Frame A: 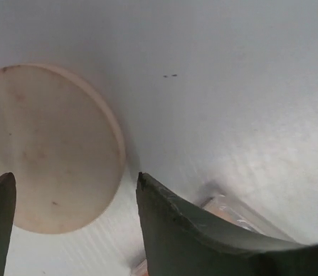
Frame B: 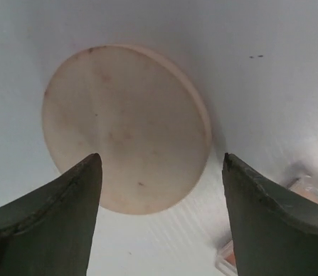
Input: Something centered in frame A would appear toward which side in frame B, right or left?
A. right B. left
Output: A. right
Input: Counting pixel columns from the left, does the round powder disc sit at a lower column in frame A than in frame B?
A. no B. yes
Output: B. yes
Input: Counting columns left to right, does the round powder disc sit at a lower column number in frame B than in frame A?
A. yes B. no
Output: B. no
